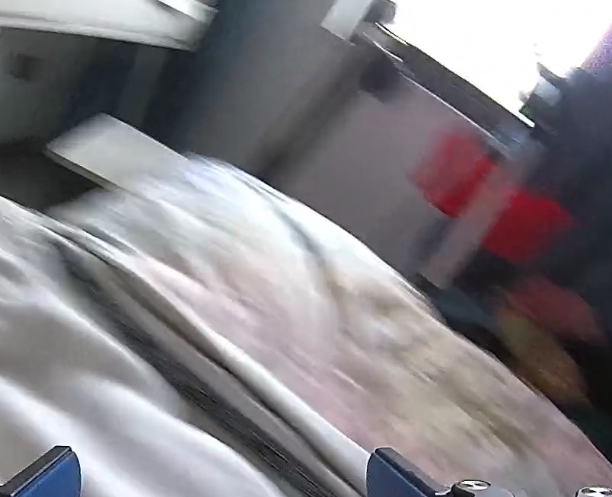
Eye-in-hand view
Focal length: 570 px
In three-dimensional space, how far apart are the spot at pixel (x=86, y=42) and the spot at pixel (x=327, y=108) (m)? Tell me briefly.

roughly 1.118 meters

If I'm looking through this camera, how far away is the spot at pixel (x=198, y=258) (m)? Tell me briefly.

Maybe 0.499 meters.

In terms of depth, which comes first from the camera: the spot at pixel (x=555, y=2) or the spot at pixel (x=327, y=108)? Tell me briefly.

The spot at pixel (x=327, y=108).

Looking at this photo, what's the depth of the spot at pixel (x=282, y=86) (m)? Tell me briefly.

Estimated at 1.851 meters.

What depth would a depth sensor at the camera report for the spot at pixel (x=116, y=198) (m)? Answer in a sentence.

I'd say 0.558 meters.

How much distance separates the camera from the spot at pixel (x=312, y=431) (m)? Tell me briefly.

Close to 0.354 meters.

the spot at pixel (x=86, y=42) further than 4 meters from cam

no

